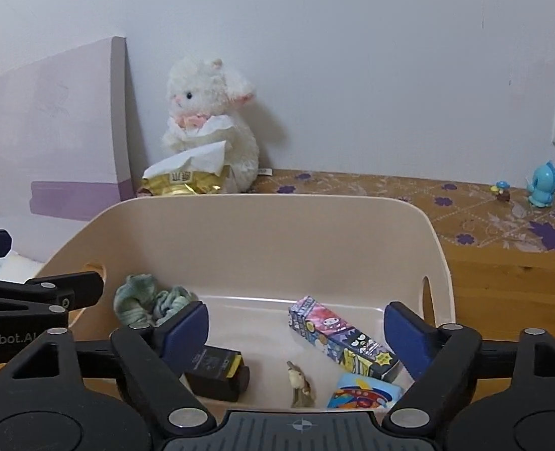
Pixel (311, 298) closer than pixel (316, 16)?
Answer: Yes.
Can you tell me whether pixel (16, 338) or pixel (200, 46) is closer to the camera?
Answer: pixel (16, 338)
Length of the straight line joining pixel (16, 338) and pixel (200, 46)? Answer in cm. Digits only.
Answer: 60.7
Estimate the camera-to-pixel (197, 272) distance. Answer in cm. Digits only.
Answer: 37.1
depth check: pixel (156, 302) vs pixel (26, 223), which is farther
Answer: pixel (26, 223)
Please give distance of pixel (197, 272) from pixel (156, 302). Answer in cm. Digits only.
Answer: 5.2
